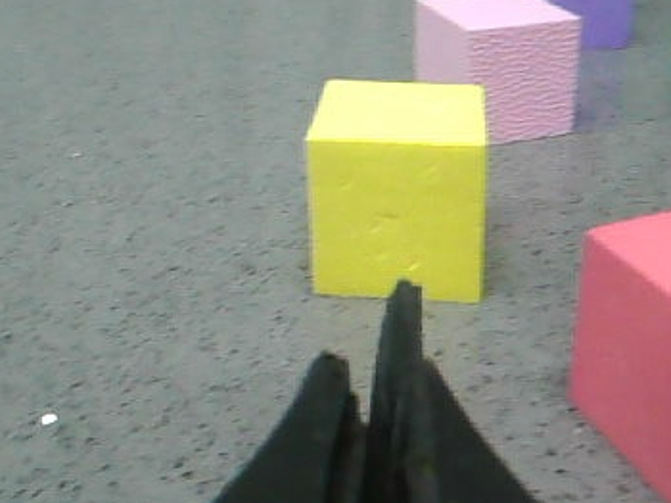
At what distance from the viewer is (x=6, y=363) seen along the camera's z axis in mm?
308

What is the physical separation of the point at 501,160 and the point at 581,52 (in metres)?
0.181

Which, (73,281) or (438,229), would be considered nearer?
(438,229)

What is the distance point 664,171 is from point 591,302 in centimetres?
19.0

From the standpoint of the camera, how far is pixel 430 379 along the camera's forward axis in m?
0.113

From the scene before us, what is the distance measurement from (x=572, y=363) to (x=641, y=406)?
34mm

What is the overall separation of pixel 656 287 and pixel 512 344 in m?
0.085

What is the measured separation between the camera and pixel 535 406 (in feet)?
0.922

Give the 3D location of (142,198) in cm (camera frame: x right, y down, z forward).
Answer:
(-8.3, -2.3, 41.1)

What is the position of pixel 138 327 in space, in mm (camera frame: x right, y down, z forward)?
(-66, 25, 324)

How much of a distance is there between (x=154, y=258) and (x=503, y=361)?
0.143 m

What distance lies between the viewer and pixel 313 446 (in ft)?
0.317

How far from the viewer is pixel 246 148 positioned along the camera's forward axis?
458mm

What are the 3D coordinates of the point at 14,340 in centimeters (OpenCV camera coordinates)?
(-10.6, 2.9, 31.9)

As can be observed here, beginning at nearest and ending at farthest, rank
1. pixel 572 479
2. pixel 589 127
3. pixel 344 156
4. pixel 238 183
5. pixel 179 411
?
pixel 572 479
pixel 179 411
pixel 344 156
pixel 238 183
pixel 589 127

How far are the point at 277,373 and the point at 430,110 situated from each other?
10.7 centimetres

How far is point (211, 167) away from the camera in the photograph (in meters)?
0.438

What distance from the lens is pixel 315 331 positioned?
319 millimetres

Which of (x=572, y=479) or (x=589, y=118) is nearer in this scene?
(x=572, y=479)

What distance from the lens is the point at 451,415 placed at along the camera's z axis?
0.104 meters

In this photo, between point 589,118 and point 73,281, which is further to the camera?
point 589,118

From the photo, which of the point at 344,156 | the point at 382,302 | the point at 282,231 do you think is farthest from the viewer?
the point at 282,231

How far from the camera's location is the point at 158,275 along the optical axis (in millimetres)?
354
